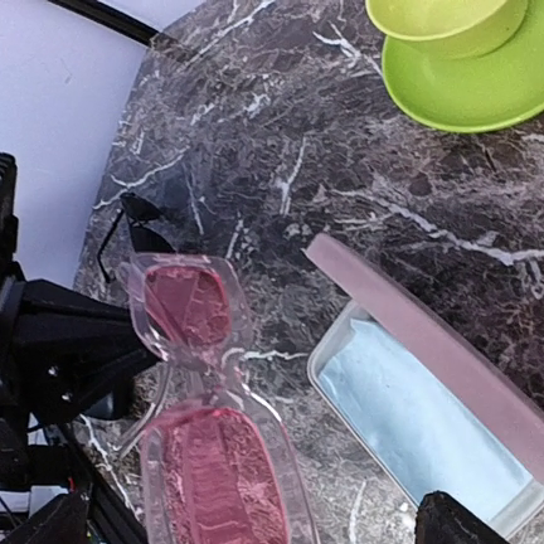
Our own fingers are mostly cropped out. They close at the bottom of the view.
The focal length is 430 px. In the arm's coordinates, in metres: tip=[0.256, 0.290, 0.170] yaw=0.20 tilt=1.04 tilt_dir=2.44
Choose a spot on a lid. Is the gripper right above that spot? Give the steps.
Lid: at (506, 412)
Where the gripper would land: (467, 461)
Offset right in the image ~ 0.040 m
Offset up in the image ~ 0.023 m
Image right, in the arm's axes = (cos(yaw), sin(yaw)) = (cos(0.20), sin(0.20)) = (0.980, 0.199)
Image up, in the arm's axes = (-sin(yaw), cos(yaw)) = (-0.199, 0.980)
Move = offset right * image right + offset up * image up = 0.040 * (0.980, 0.199) + 0.023 * (-0.199, 0.980) = (0.035, 0.030) m
New position = tip + move = (0.256, 0.290) + (0.035, 0.030) = (0.291, 0.320) m
Distance to move = sqrt(0.035**2 + 0.030**2) = 0.046 m
Lined up (within 0.02 m)? 0.046 >= 0.02, so no
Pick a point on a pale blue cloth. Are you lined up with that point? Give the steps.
Pale blue cloth: at (422, 433)
Where the gripper would land: (467, 461)
Offset right in the image ~ -0.027 m
Offset up in the image ~ 0.017 m
Image right, in the arm's axes = (cos(yaw), sin(yaw)) = (cos(0.20), sin(0.20)) = (0.980, 0.199)
Image up, in the arm's axes = (-sin(yaw), cos(yaw)) = (-0.199, 0.980)
Move = offset right * image right + offset up * image up = -0.027 * (0.980, 0.199) + 0.017 * (-0.199, 0.980) = (-0.030, 0.011) m
New position = tip + move = (0.256, 0.290) + (-0.030, 0.011) = (0.226, 0.301) m
Distance to move = sqrt((-0.030)**2 + 0.011**2) = 0.032 m
Lined up (within 0.02 m)? 0.032 >= 0.02, so no
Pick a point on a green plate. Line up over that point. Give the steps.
Green plate: at (495, 91)
Where the gripper would land: (467, 461)
Offset right in the image ~ 0.057 m
Offset up in the image ~ 0.208 m
Image right, in the arm's axes = (cos(yaw), sin(yaw)) = (cos(0.20), sin(0.20)) = (0.980, 0.199)
Image up, in the arm's axes = (-sin(yaw), cos(yaw)) = (-0.199, 0.980)
Move = offset right * image right + offset up * image up = 0.057 * (0.980, 0.199) + 0.208 * (-0.199, 0.980) = (0.014, 0.215) m
New position = tip + move = (0.256, 0.290) + (0.014, 0.215) = (0.270, 0.505) m
Distance to move = sqrt(0.014**2 + 0.215**2) = 0.215 m
Lined up already (within 0.02 m)? 0.215 >= 0.02, so no
